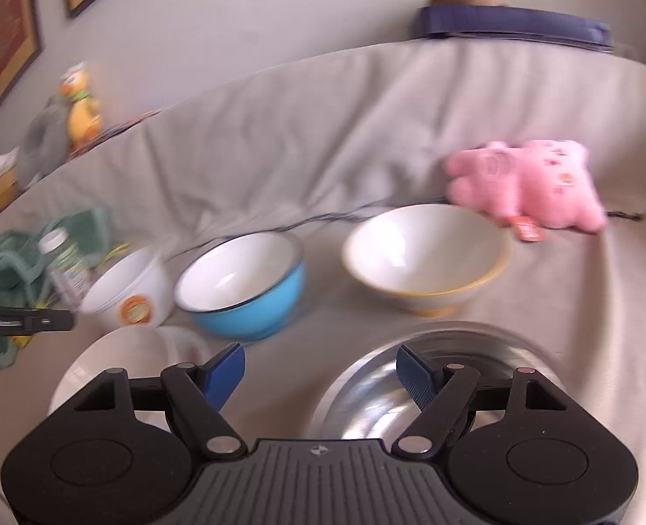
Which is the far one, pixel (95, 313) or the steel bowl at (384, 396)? pixel (95, 313)
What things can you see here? I can see several bowls, a white cup, a small bottle, a green cloth, pink plush toys, a yellow toy, a dark cable, a dark blue case and a black gripper, with a beige cloth draped behind and under many of them.
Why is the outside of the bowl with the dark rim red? It isn't red; it's blue.
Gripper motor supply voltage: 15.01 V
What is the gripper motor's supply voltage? 15.01 V
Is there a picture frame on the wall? Yes, part of a frame is visible on the wall at the upper left.
